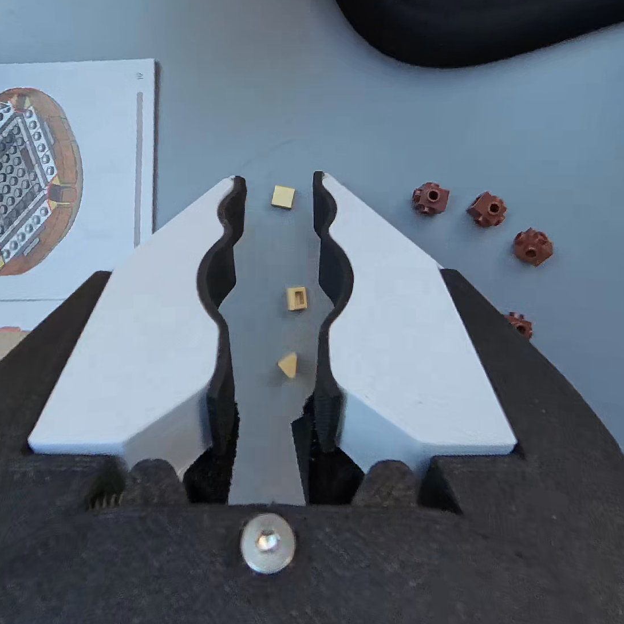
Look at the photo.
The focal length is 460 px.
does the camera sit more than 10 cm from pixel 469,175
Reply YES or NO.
YES

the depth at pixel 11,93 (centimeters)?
16.4 cm

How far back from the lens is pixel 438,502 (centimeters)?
6.9 cm

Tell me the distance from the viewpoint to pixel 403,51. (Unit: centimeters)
16.5 cm

